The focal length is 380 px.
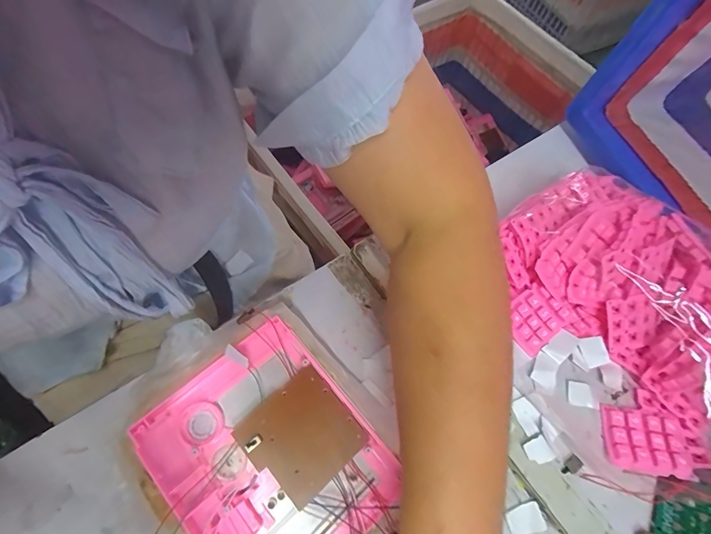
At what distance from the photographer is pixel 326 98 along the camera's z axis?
0.19 metres

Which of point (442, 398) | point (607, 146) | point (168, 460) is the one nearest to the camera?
point (442, 398)

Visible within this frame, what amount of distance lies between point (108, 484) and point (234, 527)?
0.368 feet

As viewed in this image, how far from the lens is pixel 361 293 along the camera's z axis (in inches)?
14.66

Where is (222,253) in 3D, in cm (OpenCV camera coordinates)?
(-14.9, -1.5, 42.2)

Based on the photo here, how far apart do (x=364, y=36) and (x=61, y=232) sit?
0.677ft

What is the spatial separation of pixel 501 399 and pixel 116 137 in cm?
24.9

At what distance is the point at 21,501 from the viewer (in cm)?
28.0

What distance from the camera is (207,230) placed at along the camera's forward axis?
31.1cm

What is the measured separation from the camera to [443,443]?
0.20 metres

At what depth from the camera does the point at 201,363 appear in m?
0.29

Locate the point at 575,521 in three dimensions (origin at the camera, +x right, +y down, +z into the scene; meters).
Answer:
(0.176, 0.203, 0.300)

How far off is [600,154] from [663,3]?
0.15m

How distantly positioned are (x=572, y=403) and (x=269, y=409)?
268 mm

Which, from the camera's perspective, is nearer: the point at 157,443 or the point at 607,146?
the point at 157,443

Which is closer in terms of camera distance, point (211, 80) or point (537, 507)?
point (211, 80)

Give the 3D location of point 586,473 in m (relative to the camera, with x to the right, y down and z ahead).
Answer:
(0.193, 0.173, 0.314)

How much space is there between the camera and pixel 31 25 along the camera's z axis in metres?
0.15

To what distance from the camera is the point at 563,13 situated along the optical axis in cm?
147.7

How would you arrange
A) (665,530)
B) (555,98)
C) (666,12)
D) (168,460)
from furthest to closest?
(555,98) → (666,12) → (665,530) → (168,460)

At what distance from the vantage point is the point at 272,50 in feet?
0.61

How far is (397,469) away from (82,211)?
0.879 feet

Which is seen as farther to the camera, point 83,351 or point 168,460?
point 83,351
